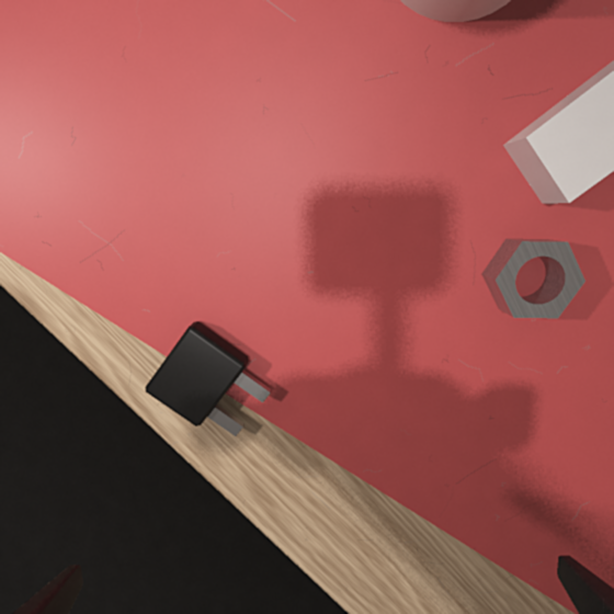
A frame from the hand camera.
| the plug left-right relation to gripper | left |
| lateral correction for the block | right |
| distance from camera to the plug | 21 cm |
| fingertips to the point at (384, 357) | right 3 cm, then up 1 cm, then forward 12 cm |
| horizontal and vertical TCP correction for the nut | right 10 cm, then up 5 cm |
